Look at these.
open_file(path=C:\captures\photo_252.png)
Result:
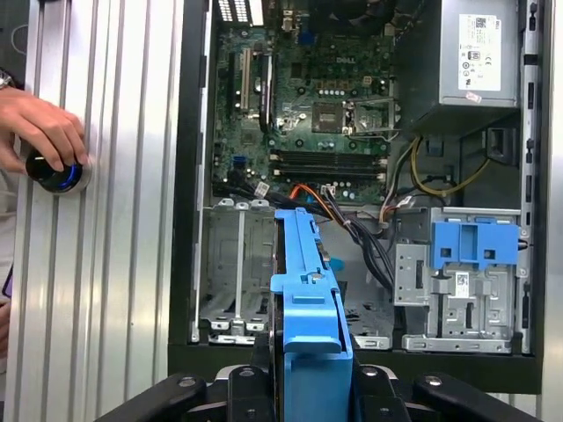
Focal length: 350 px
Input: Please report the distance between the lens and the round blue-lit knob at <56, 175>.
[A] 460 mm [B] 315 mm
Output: [A] 460 mm
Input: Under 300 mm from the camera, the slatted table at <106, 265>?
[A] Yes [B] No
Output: [B] No
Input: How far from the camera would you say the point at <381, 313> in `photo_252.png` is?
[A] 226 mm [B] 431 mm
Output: [B] 431 mm
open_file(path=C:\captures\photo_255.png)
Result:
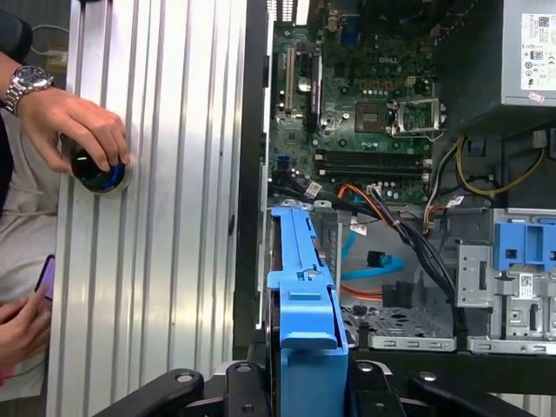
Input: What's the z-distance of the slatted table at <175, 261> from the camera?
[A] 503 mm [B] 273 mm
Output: [A] 503 mm
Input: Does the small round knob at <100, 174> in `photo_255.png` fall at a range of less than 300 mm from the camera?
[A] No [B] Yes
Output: [A] No
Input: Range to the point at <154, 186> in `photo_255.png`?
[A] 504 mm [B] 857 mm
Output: [A] 504 mm
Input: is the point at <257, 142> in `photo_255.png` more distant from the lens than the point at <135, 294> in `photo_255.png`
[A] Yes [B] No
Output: [B] No
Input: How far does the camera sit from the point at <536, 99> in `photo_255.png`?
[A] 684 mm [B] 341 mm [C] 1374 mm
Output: [B] 341 mm
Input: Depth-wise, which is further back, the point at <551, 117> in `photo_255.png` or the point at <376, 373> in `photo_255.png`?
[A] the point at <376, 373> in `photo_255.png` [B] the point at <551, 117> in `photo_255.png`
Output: [B] the point at <551, 117> in `photo_255.png`
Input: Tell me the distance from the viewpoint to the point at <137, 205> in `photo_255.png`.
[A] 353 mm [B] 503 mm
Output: [B] 503 mm
